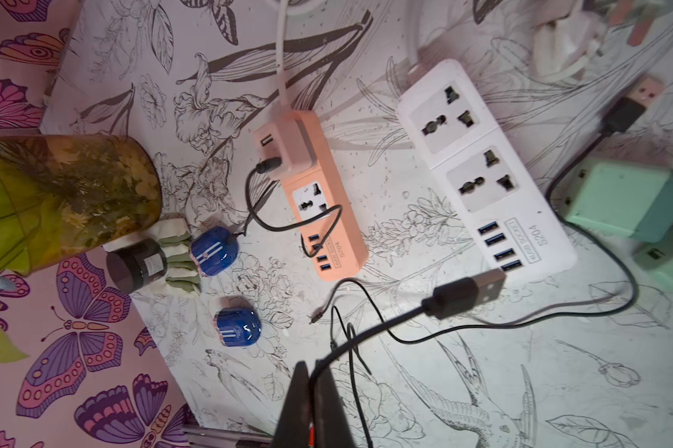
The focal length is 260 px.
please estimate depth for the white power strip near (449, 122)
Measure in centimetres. 18.7
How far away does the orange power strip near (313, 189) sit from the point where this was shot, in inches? 10.0
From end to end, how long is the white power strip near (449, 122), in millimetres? 158
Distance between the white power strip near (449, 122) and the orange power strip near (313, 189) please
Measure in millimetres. 122
